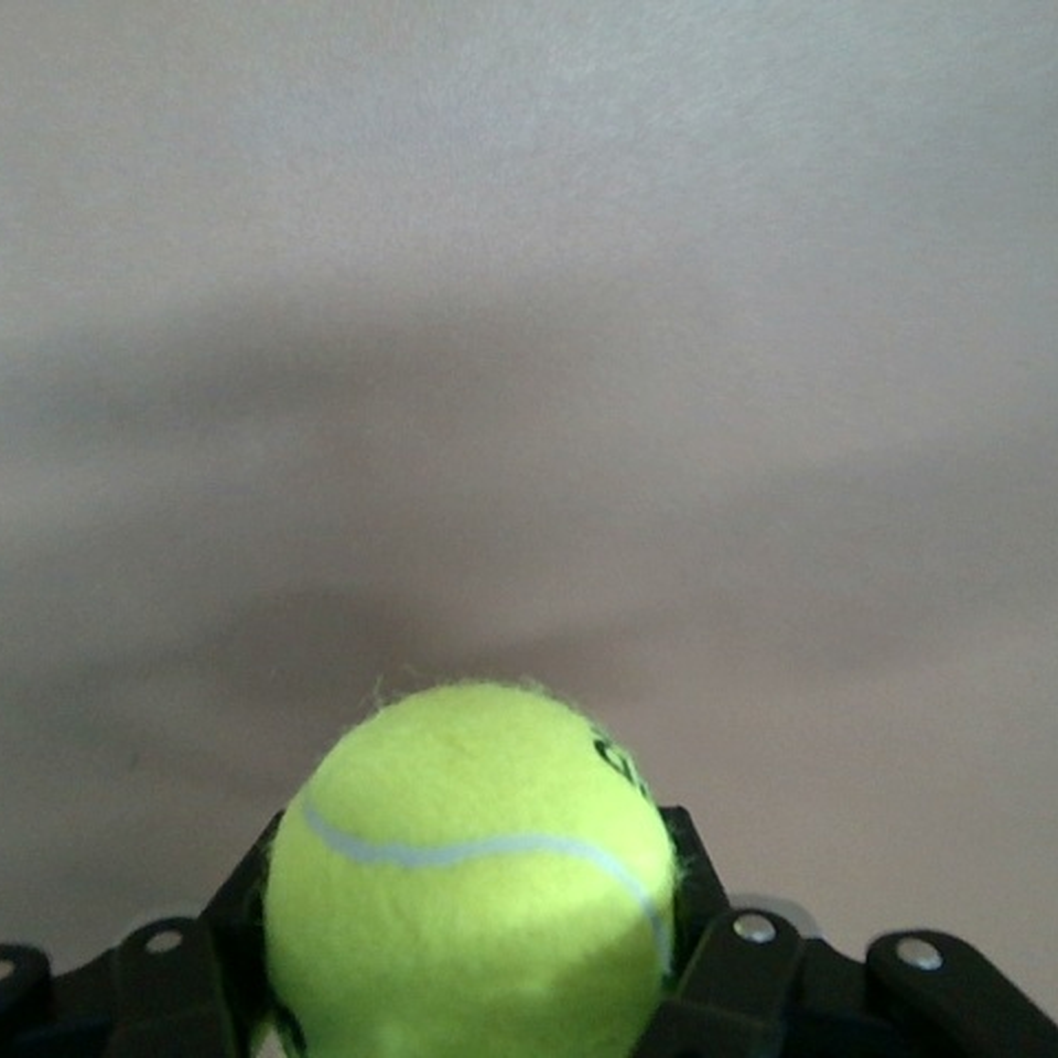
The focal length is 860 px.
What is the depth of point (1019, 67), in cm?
20.7
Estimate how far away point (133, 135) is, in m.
0.21
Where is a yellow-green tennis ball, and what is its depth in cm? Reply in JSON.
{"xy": [472, 882], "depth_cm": 10.6}
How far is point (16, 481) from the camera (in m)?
0.24
